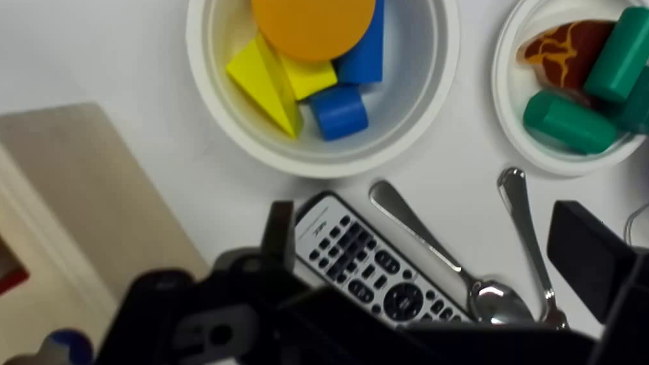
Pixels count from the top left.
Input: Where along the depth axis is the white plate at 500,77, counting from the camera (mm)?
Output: Approximately 331mm.
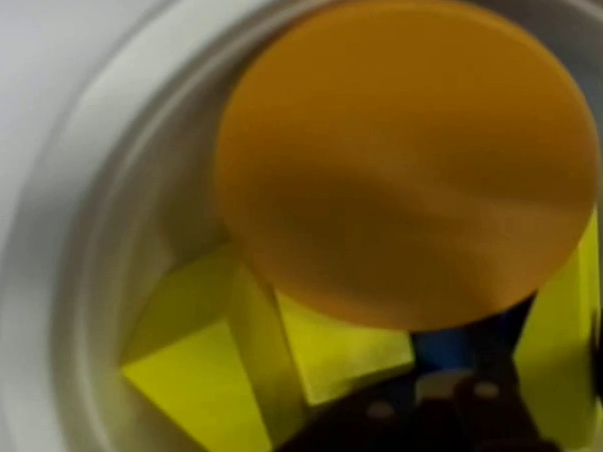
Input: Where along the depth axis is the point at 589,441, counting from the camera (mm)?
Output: Approximately 156mm.
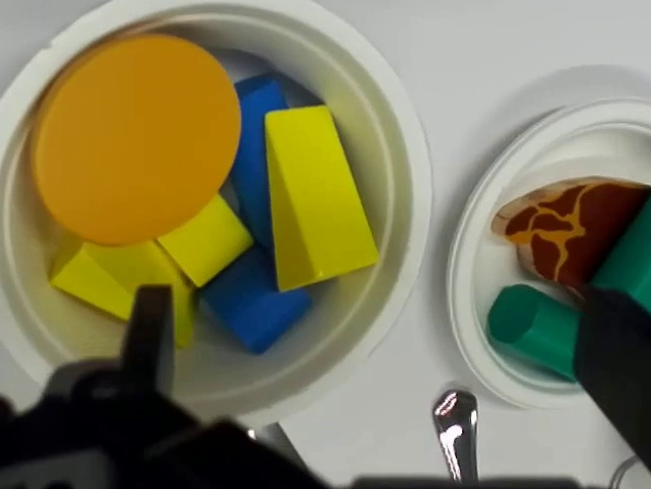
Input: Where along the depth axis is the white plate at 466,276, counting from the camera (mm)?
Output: Approximately 339mm.
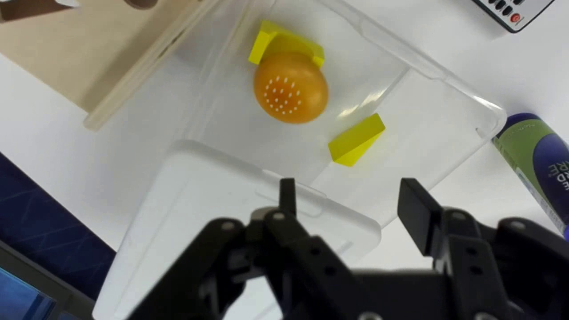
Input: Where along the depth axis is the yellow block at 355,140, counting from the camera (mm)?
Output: Approximately 362mm.
